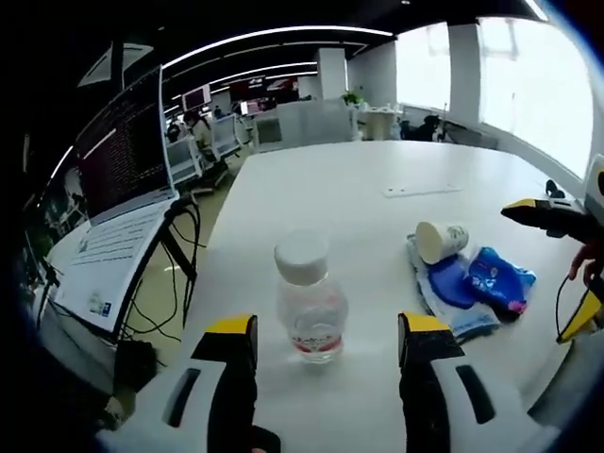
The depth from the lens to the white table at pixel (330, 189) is 548 mm.
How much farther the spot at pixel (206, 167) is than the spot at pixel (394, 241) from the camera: 1920 mm.
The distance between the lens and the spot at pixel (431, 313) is 234 mm.
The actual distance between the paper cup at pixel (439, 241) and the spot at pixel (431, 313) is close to 108 mm.
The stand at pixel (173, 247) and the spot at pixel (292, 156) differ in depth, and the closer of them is the stand at pixel (173, 247).
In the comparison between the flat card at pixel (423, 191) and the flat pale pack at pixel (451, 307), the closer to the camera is the flat pale pack.
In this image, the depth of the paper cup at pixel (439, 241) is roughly 265 mm.
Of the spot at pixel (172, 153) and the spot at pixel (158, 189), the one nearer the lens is the spot at pixel (158, 189).
